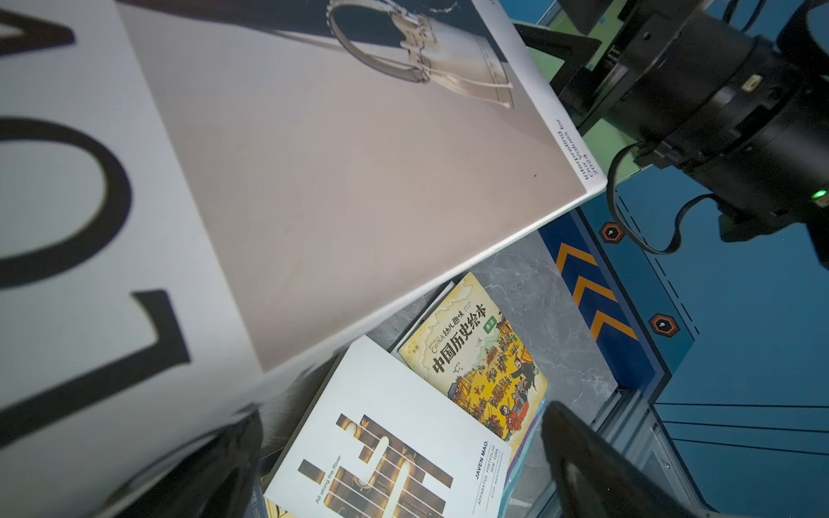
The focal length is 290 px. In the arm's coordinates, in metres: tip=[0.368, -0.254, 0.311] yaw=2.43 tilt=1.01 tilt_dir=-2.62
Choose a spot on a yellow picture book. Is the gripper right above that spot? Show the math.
Yellow picture book: at (464, 349)
Going straight down, the gripper lands at: (283, 410)
Offset right in the image ≈ 0.261 m
Offset up in the image ≈ 0.081 m
Image right, in the arm's axes = (cos(yaw), sin(yaw)) = (cos(2.43), sin(2.43)) = (-0.757, 0.653)
Image up, in the arm's axes = (-sin(yaw), cos(yaw)) = (-0.653, -0.757)
Move = offset right × image right + offset up × image up = 0.261 × (-0.757, 0.653) + 0.081 × (-0.653, -0.757) = (-0.250, 0.109) m
Goal = tip + move = (0.368, -0.254) + (-0.250, 0.109) = (0.118, -0.145) m
Length of the move = √((-0.250)² + 0.109²) = 0.273 m
Lined up (within 0.02 m)? 0.273 ≥ 0.02, so no
